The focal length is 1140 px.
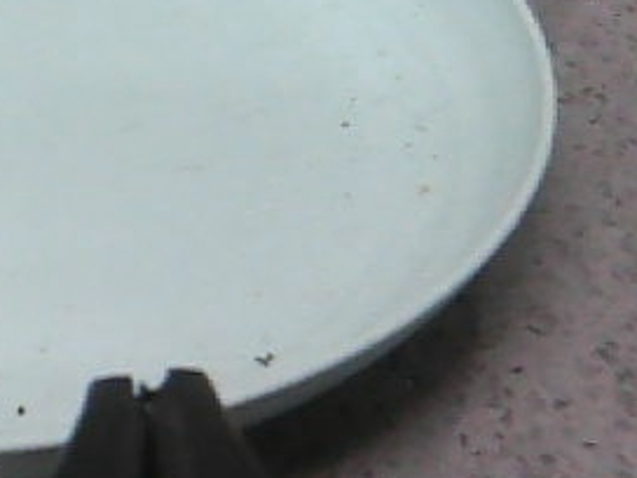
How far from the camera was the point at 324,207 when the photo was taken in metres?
0.210

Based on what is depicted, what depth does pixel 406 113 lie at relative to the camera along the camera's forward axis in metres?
0.231

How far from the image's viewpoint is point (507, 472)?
176 mm

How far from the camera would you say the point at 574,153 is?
23.7 cm

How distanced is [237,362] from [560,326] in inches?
2.21

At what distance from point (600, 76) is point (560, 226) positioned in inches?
2.17

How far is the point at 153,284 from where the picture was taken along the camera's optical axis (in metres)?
0.190

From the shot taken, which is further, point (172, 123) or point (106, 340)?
point (172, 123)

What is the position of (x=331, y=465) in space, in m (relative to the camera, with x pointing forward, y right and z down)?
(0.172, 0.002, 0.033)

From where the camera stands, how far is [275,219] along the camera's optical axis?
0.205 m

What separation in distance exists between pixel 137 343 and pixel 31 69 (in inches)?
3.05

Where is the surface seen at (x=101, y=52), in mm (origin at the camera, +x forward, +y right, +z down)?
(238, -46, -39)

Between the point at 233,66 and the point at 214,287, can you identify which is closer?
the point at 214,287

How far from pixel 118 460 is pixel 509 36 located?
14.9 cm

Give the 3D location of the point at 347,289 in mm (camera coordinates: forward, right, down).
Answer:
(194, 5, 8)

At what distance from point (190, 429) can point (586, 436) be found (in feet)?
0.322

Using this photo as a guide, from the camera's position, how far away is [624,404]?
0.621ft

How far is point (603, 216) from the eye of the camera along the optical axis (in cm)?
22.3

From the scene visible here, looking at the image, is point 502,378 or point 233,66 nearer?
point 502,378

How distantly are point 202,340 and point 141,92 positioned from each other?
0.068 m

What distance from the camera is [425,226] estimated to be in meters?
0.205
